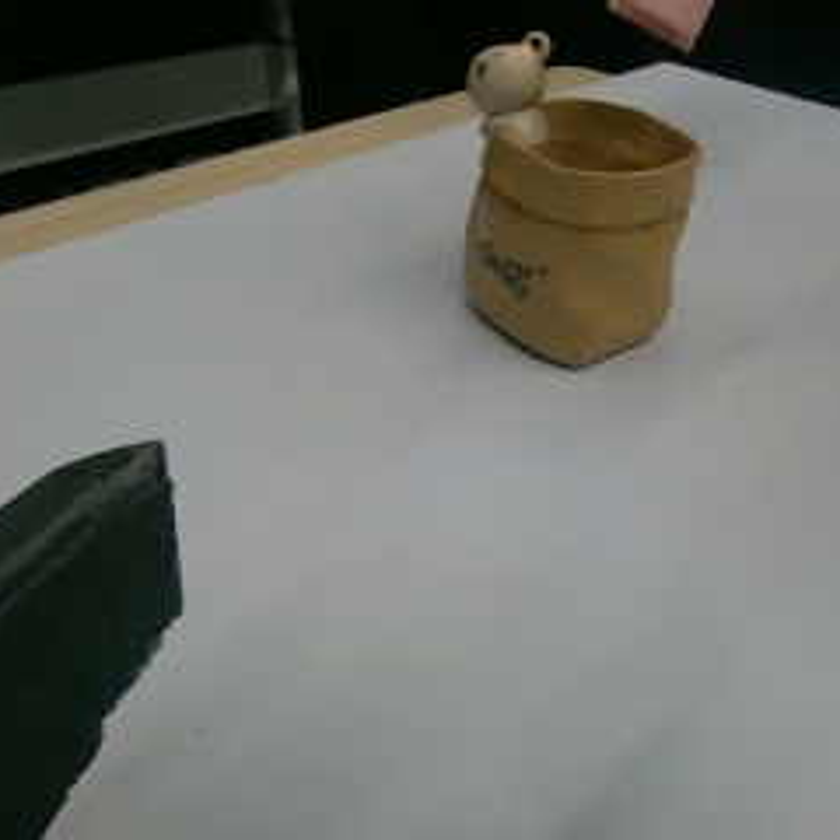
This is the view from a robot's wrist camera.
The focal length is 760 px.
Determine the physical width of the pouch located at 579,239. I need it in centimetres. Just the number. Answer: 7.8
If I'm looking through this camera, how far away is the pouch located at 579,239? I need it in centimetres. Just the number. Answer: 25.6
